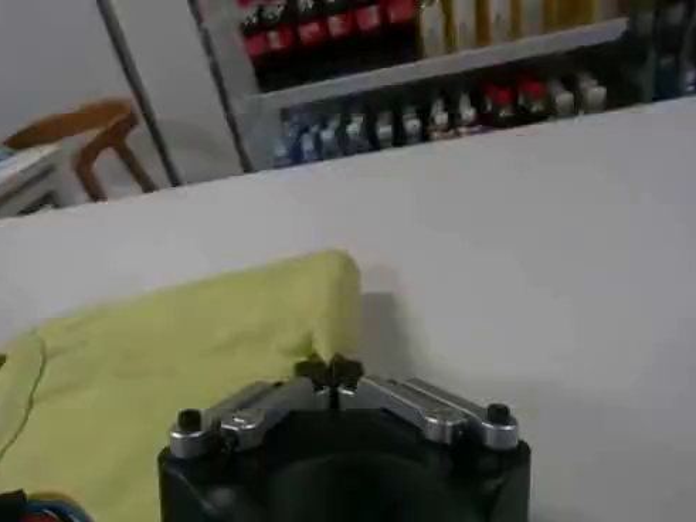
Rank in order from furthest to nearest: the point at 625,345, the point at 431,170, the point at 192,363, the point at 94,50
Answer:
the point at 94,50, the point at 431,170, the point at 192,363, the point at 625,345

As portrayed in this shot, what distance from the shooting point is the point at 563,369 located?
0.764ft

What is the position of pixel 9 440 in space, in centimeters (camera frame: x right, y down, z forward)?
(-19.7, 10.4, 25.6)

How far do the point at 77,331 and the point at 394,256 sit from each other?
0.771ft

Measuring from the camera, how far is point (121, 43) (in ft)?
5.733

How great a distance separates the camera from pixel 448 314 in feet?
0.928

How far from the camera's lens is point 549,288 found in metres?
0.283

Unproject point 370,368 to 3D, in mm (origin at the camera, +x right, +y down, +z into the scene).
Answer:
(12, 59, 258)

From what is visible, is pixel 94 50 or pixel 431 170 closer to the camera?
pixel 431 170

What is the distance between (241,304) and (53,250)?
1.082 feet

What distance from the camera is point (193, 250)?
42.2cm

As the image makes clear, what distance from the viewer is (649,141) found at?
410mm

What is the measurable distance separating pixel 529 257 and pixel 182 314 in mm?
230

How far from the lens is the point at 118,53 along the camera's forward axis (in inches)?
69.68

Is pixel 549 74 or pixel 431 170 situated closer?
pixel 431 170

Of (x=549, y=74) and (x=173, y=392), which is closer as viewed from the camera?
(x=173, y=392)

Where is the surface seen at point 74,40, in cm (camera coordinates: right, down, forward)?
(-107.6, -86.5, 177.5)

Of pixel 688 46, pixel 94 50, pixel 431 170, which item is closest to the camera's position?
pixel 431 170

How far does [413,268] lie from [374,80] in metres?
0.943

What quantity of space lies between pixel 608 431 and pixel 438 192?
251 millimetres

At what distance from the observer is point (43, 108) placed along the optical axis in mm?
1954

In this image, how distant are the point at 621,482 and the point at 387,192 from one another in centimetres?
29.9

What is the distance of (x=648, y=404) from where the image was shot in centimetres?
20.8
